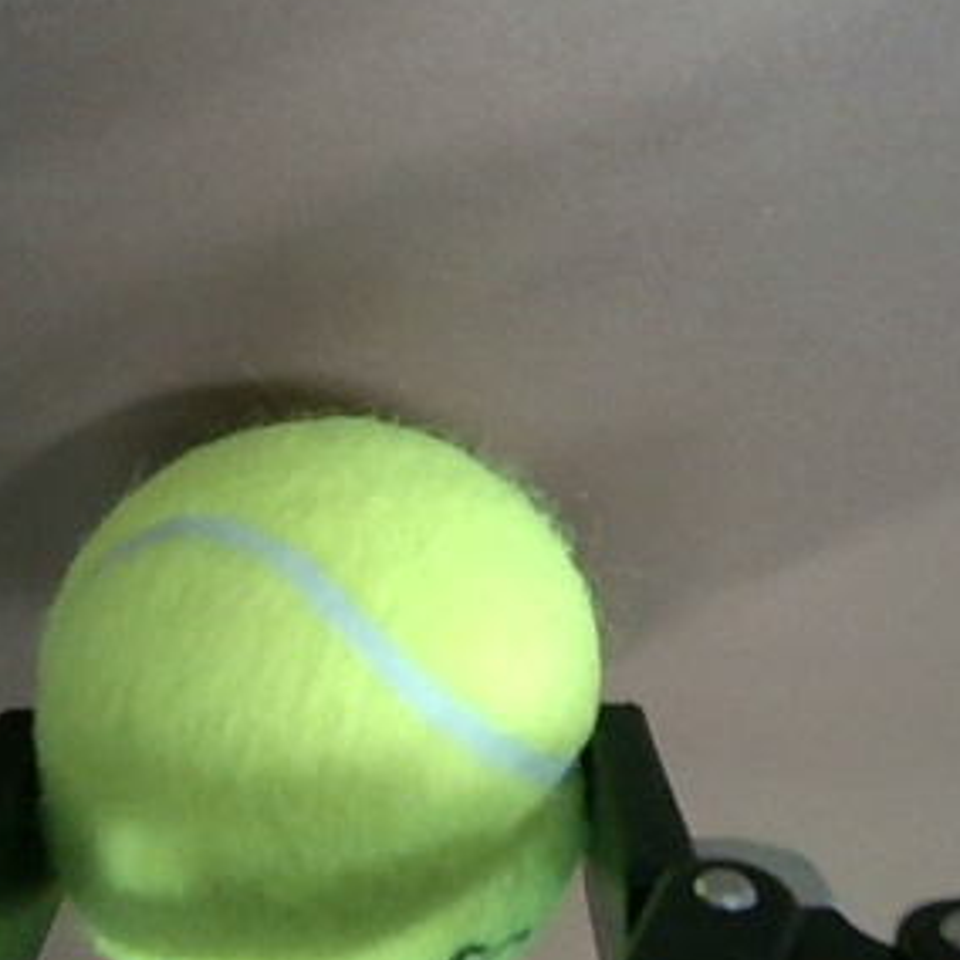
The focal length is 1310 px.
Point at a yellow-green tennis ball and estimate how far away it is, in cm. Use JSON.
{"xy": [319, 650], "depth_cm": 12.9}
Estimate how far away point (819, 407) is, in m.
0.18
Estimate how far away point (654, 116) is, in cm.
16.0
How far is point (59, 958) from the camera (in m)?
0.21
